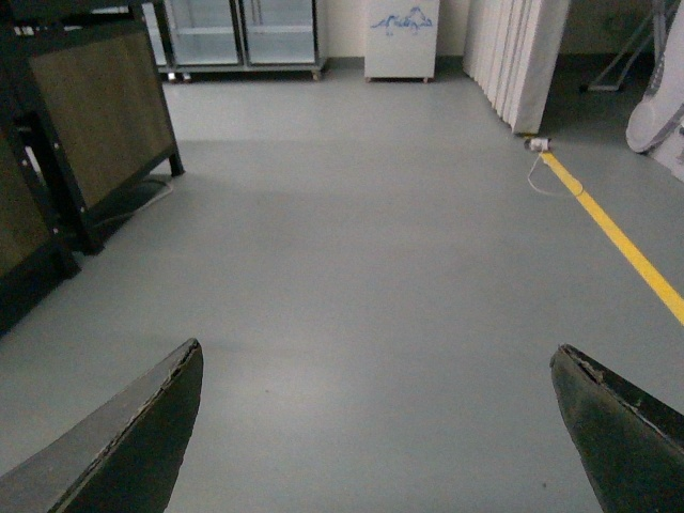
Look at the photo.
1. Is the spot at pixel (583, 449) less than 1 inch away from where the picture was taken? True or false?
false
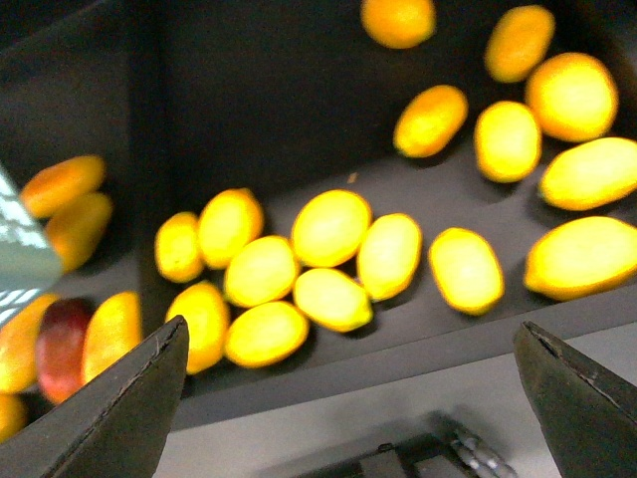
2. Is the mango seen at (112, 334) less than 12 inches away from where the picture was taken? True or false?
false
